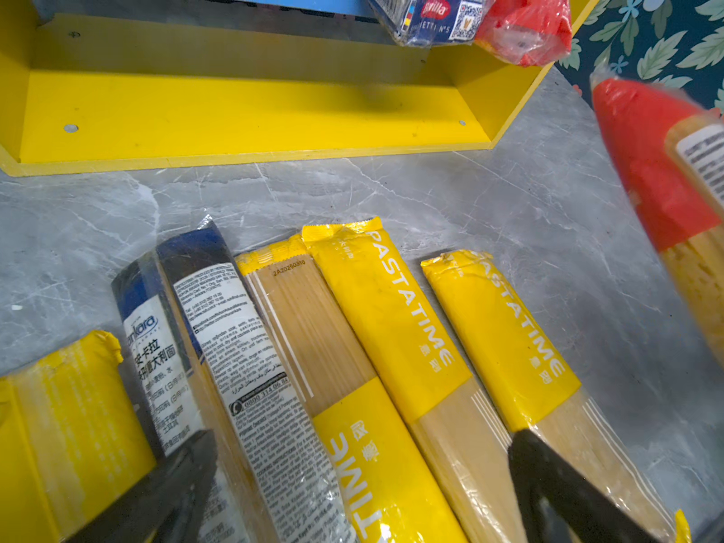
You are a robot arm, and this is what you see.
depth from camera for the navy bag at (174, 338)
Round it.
19cm
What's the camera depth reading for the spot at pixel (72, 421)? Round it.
16cm
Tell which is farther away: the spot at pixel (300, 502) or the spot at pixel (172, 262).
the spot at pixel (172, 262)
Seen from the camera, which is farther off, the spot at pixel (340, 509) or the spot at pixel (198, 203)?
the spot at pixel (198, 203)
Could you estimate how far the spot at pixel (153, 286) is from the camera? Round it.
20cm
